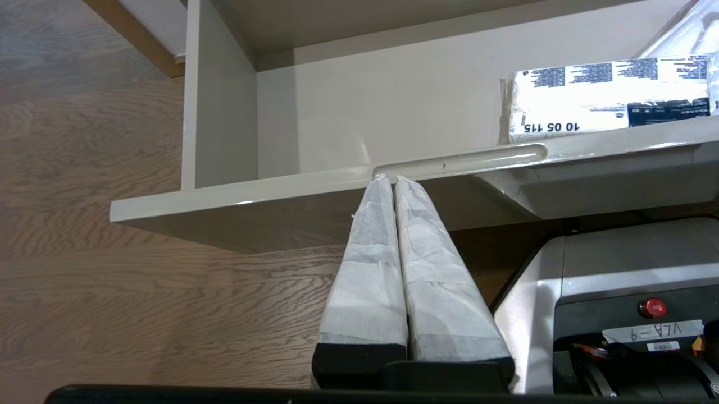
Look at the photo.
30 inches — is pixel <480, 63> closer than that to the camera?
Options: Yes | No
Yes
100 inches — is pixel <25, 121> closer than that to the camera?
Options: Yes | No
Yes
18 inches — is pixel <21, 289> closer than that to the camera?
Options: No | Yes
No
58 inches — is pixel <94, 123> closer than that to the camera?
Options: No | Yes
Yes
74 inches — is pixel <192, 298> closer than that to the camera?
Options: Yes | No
Yes
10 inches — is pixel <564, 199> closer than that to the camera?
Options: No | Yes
No
